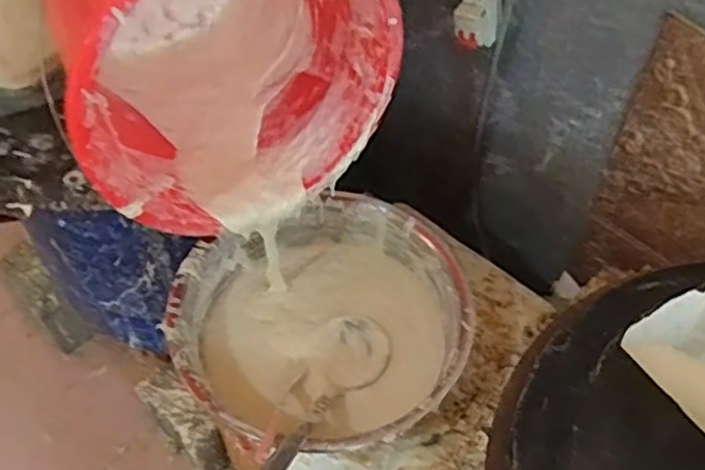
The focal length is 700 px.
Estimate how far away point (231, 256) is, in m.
0.902
